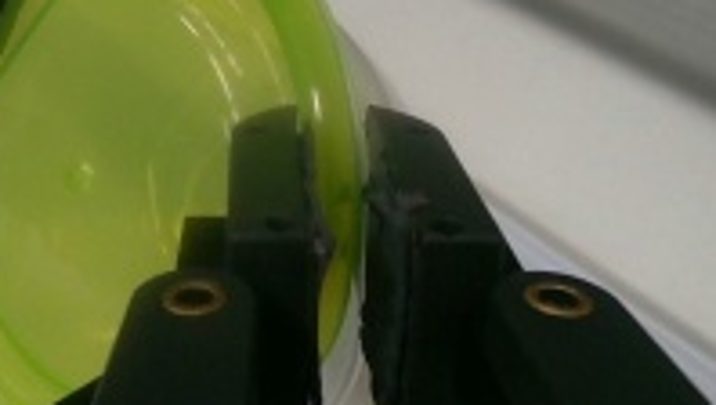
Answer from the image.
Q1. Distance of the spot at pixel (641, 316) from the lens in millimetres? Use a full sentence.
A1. The spot at pixel (641, 316) lies at roughly 265 mm from the camera.

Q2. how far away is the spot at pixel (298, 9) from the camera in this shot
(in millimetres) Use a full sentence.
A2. Measured from the camera, the spot at pixel (298, 9) is 114 mm away.

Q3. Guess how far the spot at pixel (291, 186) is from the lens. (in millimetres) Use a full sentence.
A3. The photo places the spot at pixel (291, 186) at a depth of 86 mm.

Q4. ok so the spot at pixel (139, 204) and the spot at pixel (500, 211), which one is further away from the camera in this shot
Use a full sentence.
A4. Measured from the camera, the farther of the spot at pixel (139, 204) and the spot at pixel (500, 211) is the spot at pixel (500, 211).

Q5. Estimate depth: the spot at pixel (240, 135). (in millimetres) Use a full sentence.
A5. The z-distance from the camera to the spot at pixel (240, 135) is 99 mm.

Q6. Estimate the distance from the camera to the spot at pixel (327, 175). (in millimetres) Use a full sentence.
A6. The range from the camera to the spot at pixel (327, 175) is 110 mm.

